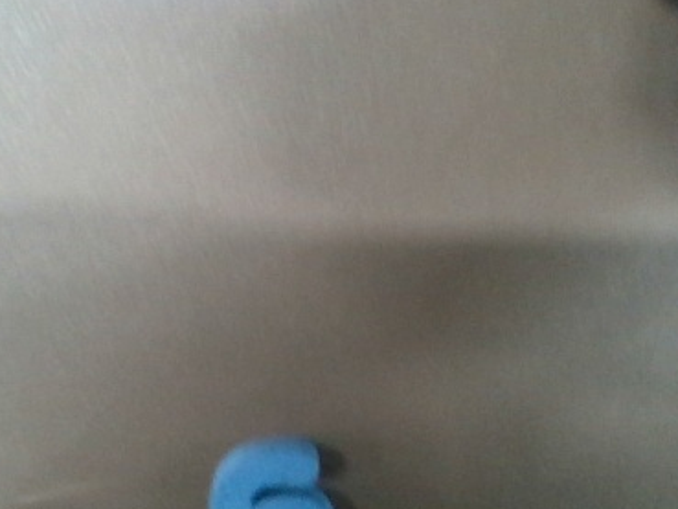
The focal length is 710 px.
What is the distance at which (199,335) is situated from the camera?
0.439ft

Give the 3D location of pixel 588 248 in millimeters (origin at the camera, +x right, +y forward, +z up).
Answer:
(46, 137, 1)

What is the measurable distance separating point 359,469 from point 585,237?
6.1 centimetres

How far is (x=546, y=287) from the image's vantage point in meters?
0.14

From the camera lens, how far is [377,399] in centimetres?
13.8

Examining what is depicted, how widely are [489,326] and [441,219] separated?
0.02 meters

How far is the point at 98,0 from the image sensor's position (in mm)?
125

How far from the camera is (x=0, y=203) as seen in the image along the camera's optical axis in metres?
0.13

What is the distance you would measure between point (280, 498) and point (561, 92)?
3.55 inches

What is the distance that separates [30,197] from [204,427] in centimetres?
5.5

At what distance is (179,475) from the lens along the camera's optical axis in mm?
137

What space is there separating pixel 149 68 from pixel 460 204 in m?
0.06

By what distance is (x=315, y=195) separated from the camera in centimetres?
13.2

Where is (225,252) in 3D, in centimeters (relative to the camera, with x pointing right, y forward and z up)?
(-2.1, 13.2, 0.0)

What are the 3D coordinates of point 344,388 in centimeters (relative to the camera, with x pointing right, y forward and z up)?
(0.1, 13.7, -2.6)

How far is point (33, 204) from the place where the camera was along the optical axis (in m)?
0.13

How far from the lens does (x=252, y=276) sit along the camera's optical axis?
0.437 feet
